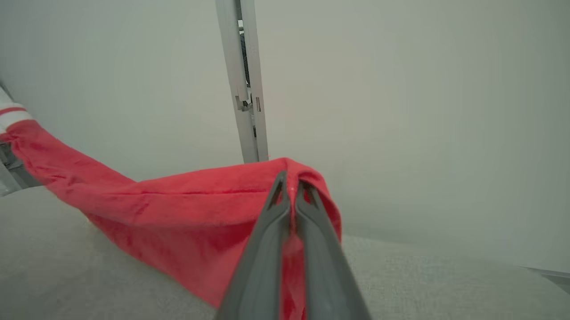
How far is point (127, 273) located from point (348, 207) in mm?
496

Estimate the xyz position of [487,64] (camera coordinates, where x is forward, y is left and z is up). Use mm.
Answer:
(379, -362, 170)

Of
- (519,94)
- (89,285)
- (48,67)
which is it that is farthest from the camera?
(48,67)

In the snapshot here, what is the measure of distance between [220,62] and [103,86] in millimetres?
377

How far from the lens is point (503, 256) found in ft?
1.83

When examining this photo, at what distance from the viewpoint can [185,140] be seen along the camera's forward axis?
624 mm

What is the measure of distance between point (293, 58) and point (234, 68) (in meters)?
0.14

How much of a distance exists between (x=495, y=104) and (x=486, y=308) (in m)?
0.36

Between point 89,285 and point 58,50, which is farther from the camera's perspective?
point 58,50

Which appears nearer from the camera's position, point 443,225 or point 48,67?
point 443,225

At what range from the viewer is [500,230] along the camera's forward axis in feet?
1.72

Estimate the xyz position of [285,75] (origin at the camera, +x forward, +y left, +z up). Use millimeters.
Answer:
(474, -2, 181)

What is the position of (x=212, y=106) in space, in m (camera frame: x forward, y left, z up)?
(0.551, 0.182, 0.134)

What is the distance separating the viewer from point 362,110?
1.540ft

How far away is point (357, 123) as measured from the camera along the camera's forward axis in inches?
19.14

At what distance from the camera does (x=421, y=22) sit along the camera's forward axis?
37.6 centimetres

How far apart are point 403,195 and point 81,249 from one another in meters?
0.64

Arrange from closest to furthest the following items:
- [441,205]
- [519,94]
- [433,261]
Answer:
1. [433,261]
2. [519,94]
3. [441,205]

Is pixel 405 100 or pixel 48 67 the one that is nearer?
pixel 405 100

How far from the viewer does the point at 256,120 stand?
0.54 m

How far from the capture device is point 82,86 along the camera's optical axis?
61.6 centimetres

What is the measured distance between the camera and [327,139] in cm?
52.0

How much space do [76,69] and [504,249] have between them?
4.120 feet
